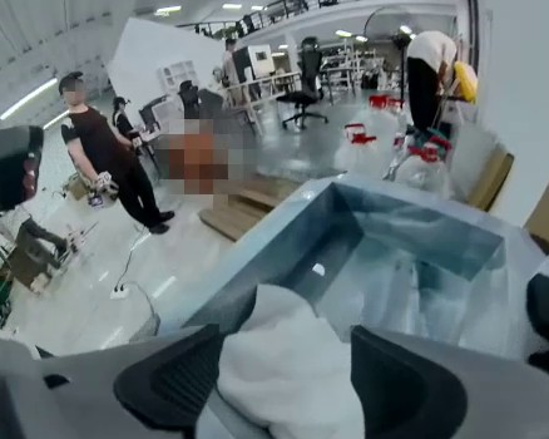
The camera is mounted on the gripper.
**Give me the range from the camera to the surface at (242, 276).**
roughly 27 centimeters

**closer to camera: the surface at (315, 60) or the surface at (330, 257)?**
the surface at (330, 257)

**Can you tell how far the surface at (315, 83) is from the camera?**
roughly 221 centimeters

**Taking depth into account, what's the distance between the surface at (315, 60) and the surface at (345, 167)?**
roughly 213 centimeters

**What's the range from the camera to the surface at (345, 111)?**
roughly 302 centimeters

